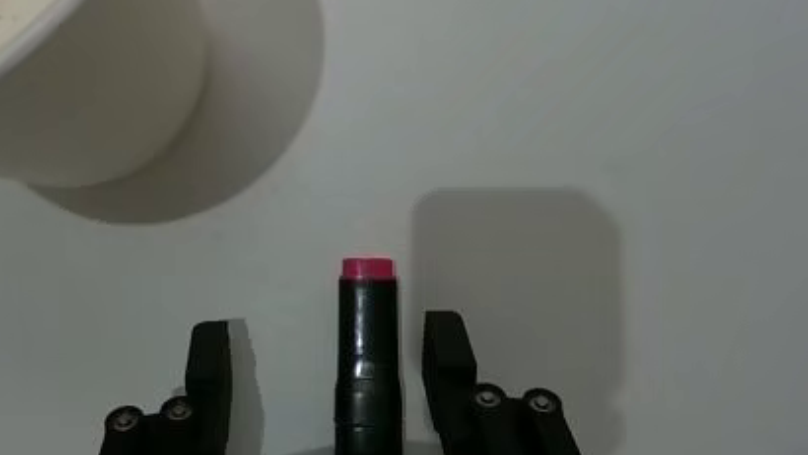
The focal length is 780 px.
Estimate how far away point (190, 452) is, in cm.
13.9
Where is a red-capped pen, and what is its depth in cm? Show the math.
Location: (361, 379)
Edge pixels: (337, 381), (401, 381)
Size in pixels = 401 - 337 = 64 px
Actual size ~ 1.5 cm
Depth = focal length * actual size / size in pixels = 780 * 1.5 / 64 = 18.3 cm
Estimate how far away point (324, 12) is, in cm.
21.1
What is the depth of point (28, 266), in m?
0.196
